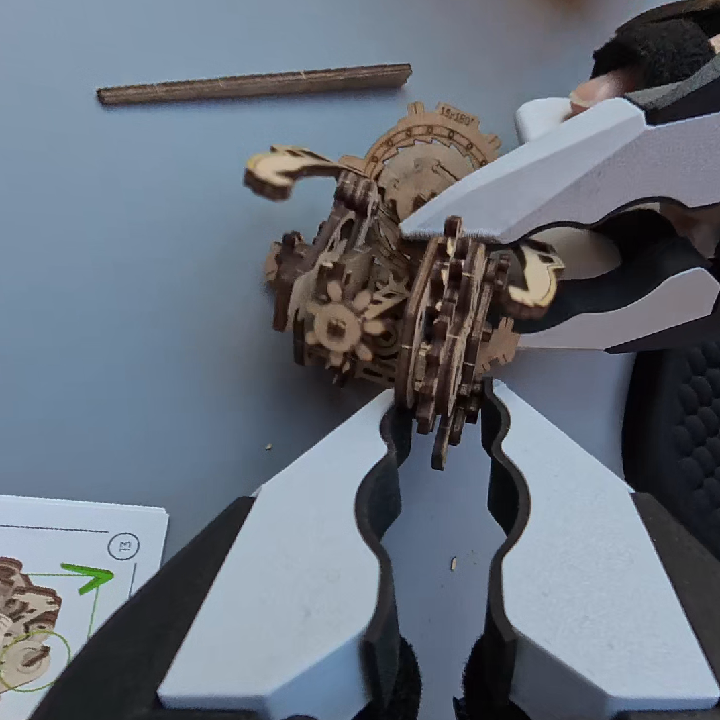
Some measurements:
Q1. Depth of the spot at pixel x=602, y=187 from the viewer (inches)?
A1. 5.4

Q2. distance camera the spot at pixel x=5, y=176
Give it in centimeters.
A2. 14.7

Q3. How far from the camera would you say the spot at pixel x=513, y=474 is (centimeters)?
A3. 9.4

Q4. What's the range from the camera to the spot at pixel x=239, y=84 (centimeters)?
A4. 17.8

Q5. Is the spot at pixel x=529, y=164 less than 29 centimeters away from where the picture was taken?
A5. Yes.

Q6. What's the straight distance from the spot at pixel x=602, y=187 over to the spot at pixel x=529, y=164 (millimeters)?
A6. 20

